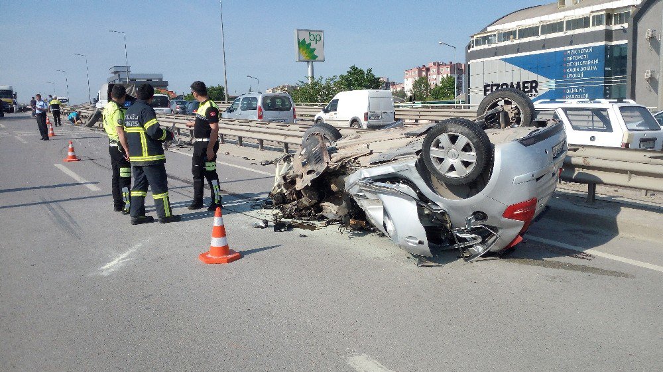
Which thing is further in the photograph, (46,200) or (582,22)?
(582,22)

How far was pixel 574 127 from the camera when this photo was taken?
1009 cm

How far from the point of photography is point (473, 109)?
2616 cm

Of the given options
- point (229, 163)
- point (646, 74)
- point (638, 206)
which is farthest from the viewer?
point (646, 74)

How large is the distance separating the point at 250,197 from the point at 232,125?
327 inches

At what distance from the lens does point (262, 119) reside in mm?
18953

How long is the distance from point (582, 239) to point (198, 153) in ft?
17.1

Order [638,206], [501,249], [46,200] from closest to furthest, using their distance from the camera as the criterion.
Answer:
[501,249] < [638,206] < [46,200]

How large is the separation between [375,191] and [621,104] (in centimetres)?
710

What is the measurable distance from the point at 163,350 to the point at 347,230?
3250 mm

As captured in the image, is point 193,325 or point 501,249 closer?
point 193,325

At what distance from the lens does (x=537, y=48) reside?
32.9 meters

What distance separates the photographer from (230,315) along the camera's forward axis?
13.5 feet

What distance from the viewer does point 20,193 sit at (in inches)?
377

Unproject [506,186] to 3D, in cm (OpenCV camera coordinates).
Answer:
(156, 1, 469)

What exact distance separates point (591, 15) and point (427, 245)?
29664 mm

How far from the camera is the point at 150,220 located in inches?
283

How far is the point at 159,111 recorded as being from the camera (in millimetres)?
27969

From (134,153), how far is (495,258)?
15.5 ft

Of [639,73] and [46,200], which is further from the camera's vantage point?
[639,73]

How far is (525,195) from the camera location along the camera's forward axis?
15.5ft

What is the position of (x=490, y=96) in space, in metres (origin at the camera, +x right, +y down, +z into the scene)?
(1.90, -1.07, 6.30)

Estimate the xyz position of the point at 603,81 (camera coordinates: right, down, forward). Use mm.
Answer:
(14840, -5712, 28781)
